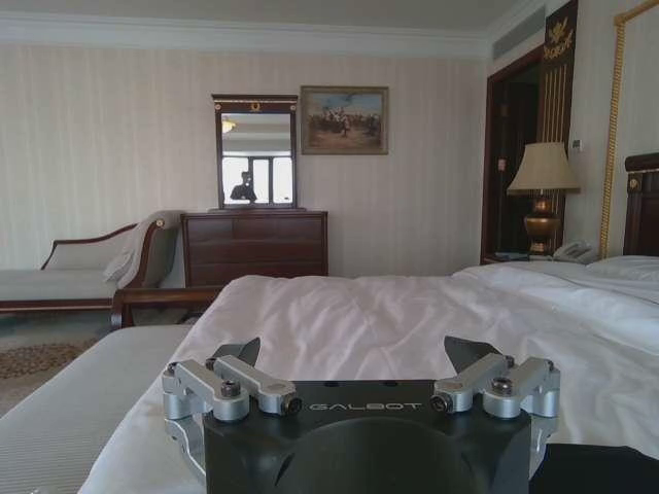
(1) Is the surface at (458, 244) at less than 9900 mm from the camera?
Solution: Yes.
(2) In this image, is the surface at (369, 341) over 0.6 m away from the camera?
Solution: Yes.
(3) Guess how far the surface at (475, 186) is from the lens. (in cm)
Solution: 393.5 cm.
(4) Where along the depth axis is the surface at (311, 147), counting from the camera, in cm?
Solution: 370.6 cm.
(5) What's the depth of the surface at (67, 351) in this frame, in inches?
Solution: 100.8 in.
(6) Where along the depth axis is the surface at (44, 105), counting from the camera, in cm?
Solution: 340.2 cm.
